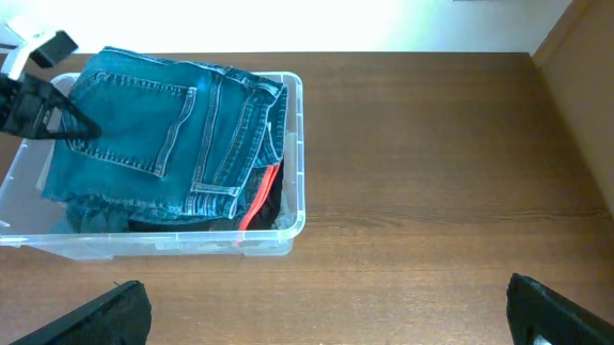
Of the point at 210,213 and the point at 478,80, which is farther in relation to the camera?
the point at 478,80

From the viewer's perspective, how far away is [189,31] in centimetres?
73.6

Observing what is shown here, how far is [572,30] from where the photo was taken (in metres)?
0.711

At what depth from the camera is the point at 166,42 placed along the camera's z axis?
0.755 metres

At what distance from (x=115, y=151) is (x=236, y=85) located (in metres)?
0.185

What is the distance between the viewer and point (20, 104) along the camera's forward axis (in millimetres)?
373

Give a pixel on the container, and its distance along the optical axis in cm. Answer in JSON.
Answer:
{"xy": [296, 213], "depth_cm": 44.1}

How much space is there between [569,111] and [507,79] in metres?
0.138

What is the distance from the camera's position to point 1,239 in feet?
1.343

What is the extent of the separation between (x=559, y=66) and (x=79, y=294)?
100.8 centimetres

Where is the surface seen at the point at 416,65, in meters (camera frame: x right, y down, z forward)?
(0.247, -0.240, 0.771)

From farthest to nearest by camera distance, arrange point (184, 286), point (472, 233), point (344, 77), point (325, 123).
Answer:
point (344, 77) > point (325, 123) > point (472, 233) > point (184, 286)

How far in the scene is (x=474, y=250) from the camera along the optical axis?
1.814ft

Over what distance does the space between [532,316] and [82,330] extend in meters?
0.093

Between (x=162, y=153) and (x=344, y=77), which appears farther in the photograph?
(x=344, y=77)

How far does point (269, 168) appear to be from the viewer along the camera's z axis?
50.6cm

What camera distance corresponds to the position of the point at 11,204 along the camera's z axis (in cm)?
45.1

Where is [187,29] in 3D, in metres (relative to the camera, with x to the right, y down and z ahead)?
(-0.251, -0.301, 0.730)
